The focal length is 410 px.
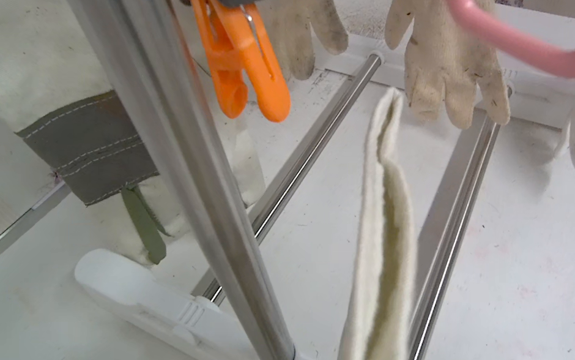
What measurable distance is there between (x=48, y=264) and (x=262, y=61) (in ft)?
1.217

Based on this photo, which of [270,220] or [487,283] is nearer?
[487,283]

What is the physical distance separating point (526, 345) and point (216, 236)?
0.269 meters

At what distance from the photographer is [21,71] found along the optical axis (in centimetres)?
23.6

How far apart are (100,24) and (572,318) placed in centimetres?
36.1

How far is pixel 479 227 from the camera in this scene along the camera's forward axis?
366 millimetres

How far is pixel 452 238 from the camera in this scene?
363 millimetres

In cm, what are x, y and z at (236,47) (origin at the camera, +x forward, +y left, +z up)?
(13.9, 1.6, 4.0)

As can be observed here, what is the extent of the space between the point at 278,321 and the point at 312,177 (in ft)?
0.758

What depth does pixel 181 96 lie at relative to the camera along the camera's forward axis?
121mm

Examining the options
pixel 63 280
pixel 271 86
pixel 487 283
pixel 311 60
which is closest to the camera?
pixel 271 86

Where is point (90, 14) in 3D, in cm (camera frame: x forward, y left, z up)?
(10.3, 4.4, 3.5)

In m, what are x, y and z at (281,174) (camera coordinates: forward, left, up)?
(0.451, 0.004, 0.005)

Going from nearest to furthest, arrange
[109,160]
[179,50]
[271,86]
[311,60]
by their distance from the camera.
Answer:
1. [179,50]
2. [271,86]
3. [109,160]
4. [311,60]

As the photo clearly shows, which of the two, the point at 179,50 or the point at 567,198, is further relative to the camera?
the point at 567,198

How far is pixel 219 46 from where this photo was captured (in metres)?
0.145

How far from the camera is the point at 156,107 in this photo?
0.394ft

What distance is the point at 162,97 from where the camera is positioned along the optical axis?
119 millimetres

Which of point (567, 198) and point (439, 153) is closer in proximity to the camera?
point (567, 198)

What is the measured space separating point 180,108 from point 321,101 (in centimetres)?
40.9

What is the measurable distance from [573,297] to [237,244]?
0.299 meters

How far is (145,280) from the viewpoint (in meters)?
0.340

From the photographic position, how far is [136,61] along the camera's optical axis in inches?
4.37
